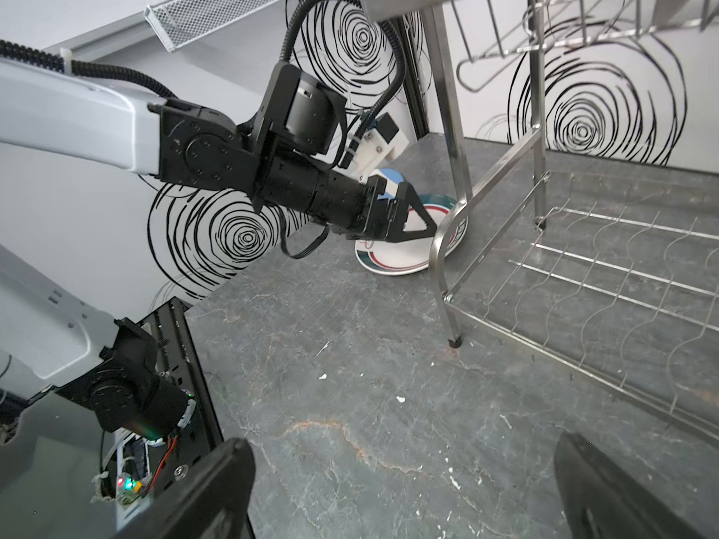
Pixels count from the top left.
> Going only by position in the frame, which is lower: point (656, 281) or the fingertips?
the fingertips
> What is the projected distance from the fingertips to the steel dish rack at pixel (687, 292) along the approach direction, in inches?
9.3in
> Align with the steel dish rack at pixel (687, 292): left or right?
right
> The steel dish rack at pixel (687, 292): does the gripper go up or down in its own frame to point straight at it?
down
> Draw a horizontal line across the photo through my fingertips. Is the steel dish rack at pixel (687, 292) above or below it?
above
